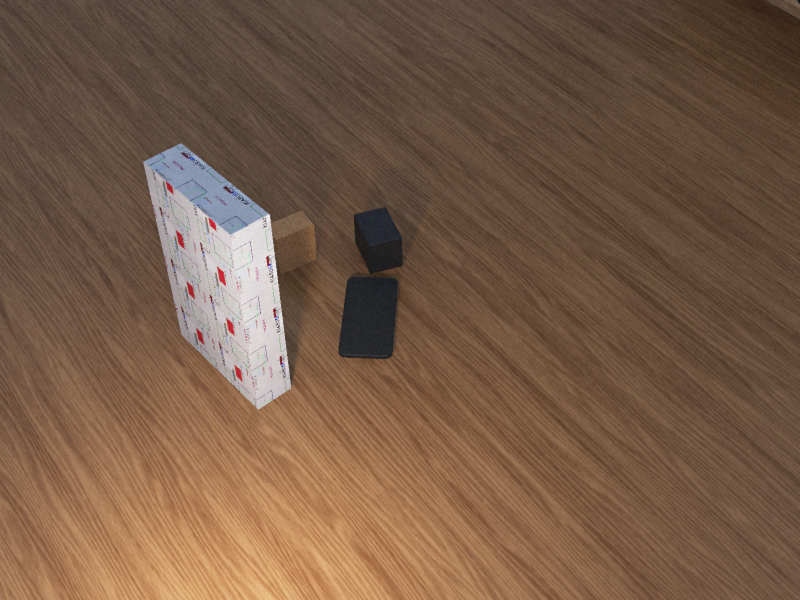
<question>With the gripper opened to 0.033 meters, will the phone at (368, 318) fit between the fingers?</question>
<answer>No.</answer>
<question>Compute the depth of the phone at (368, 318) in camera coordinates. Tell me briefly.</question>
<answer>I'd say 1.60 meters.</answer>
